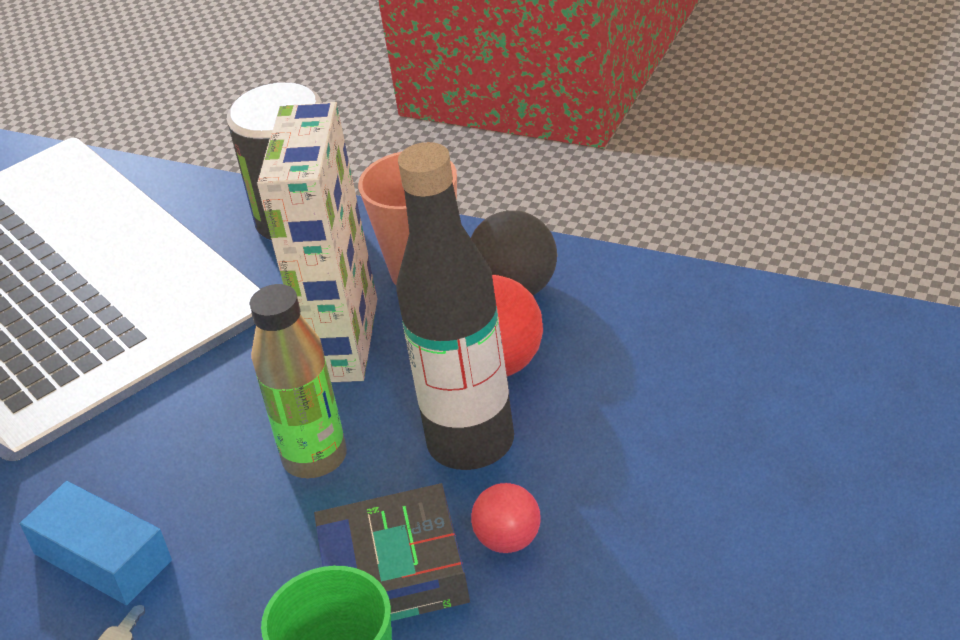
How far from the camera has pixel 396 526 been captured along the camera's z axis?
920mm

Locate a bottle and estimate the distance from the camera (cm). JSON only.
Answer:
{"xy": [450, 321], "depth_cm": 90.5}

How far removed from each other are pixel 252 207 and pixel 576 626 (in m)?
0.473

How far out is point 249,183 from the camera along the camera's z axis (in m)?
1.169

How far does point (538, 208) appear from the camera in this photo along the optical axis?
92.03 inches

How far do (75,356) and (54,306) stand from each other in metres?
0.068

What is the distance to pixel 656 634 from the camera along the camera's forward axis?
0.873m

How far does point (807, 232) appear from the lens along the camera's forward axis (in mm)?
2218

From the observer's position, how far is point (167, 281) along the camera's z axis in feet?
3.810

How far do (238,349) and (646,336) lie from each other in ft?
0.988

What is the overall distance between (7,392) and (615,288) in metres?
0.450

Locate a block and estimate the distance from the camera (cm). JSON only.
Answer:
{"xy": [96, 542], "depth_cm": 93.5}

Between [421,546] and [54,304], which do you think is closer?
[421,546]

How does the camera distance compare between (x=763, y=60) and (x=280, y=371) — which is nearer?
(x=280, y=371)

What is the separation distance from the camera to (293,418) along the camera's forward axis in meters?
0.964

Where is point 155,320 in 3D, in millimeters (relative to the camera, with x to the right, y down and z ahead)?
(-245, 0, 1127)

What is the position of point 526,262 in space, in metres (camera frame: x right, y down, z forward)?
(0.033, -0.041, 1.072)

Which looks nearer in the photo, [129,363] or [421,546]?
[421,546]

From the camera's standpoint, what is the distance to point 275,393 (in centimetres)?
95.1
